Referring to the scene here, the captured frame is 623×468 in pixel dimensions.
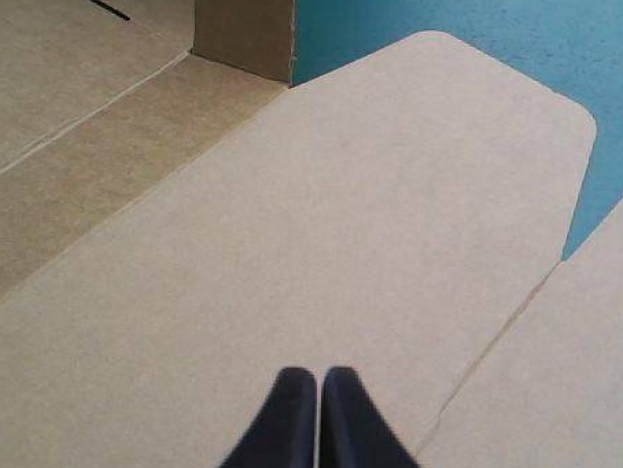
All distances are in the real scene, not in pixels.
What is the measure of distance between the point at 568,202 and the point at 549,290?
2.36 inches

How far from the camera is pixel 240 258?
33.9 centimetres

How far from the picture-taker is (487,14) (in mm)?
472

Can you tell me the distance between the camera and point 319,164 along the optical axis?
38.4 centimetres

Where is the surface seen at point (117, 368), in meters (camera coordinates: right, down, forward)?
(-0.086, 0.059, 0.300)

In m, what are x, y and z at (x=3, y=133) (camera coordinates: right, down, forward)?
(-0.185, -0.060, 0.409)

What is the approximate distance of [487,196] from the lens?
1.184ft

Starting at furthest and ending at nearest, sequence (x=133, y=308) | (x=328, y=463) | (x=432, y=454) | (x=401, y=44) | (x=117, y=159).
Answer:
(x=401, y=44), (x=117, y=159), (x=133, y=308), (x=432, y=454), (x=328, y=463)

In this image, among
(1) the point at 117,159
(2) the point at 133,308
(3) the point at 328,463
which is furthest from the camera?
(1) the point at 117,159

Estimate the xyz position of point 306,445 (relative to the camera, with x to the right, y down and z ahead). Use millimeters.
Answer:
(-1, 29, 92)

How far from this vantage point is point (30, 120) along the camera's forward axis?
0.416 m

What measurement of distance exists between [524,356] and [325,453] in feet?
0.723

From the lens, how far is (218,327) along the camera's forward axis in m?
0.312

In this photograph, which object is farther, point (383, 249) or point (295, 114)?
point (295, 114)

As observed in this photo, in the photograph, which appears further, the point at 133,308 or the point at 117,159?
the point at 117,159

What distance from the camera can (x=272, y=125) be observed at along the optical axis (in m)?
0.405

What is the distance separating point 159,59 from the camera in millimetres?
452

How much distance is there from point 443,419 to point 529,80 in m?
0.238

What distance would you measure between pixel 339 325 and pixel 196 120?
171 millimetres

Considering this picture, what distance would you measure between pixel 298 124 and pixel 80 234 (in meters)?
0.141

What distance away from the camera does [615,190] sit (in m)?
0.361

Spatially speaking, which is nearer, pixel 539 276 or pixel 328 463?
pixel 328 463

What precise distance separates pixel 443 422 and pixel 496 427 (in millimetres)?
21
